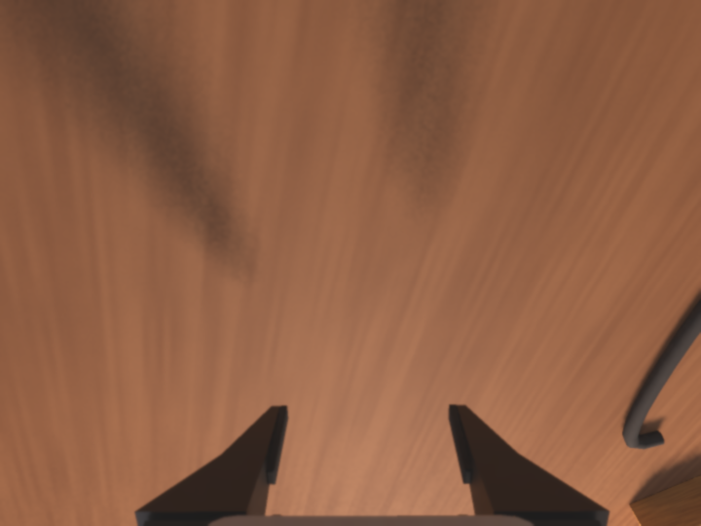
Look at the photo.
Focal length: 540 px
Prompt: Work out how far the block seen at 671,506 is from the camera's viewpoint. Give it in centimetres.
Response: Roughly 26.4 centimetres.

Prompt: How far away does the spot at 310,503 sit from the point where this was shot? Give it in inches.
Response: Roughly 8.8 inches.

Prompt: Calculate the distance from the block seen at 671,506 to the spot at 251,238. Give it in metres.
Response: Roughly 0.253 metres.

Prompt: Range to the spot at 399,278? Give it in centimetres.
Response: Roughly 15.4 centimetres.

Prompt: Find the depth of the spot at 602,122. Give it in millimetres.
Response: Roughly 132 millimetres.

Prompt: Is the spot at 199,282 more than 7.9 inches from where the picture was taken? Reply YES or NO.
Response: NO.

